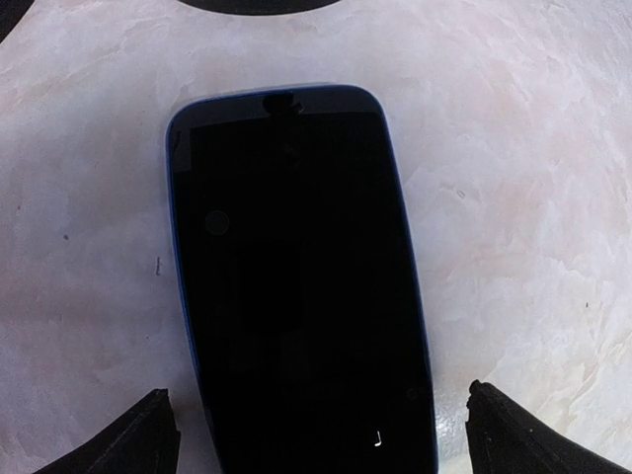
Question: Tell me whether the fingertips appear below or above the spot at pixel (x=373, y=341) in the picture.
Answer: The fingertips appear below the spot at pixel (x=373, y=341) in the picture.

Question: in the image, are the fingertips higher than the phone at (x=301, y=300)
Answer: Nope.

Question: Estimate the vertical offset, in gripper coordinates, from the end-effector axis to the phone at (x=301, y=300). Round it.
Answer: Move 3 cm up.

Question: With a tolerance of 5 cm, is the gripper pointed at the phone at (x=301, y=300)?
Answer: Yep.

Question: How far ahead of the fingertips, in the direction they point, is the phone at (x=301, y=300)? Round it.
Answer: About 2 cm along the axis.

